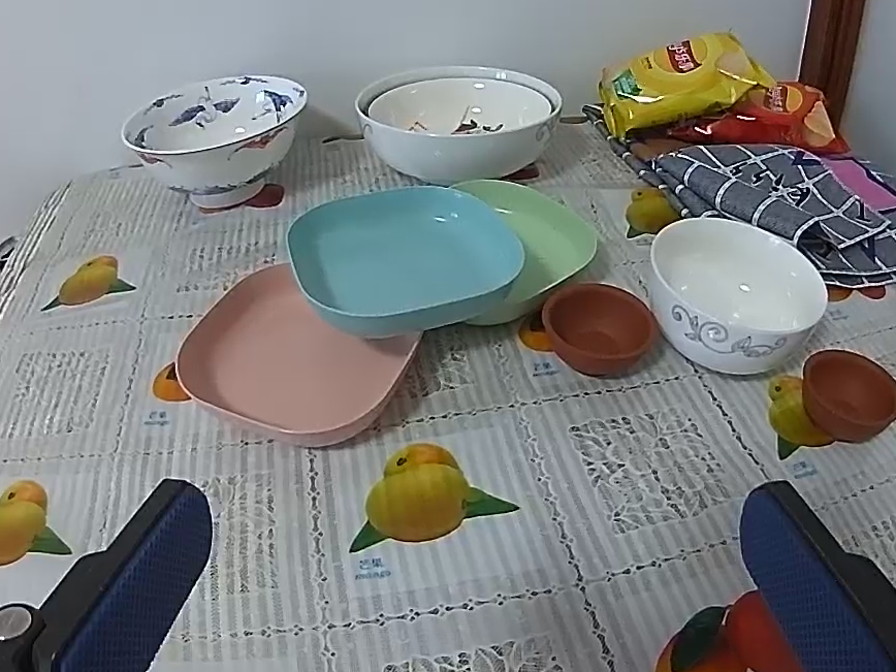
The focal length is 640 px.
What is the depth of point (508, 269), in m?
0.392
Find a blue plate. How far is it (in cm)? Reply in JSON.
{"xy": [405, 260], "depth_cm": 42.8}
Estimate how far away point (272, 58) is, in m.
0.622
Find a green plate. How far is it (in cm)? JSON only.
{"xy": [560, 242], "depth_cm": 48.4}
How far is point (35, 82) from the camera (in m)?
0.550
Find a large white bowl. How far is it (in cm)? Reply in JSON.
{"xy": [416, 110], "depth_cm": 64.8}
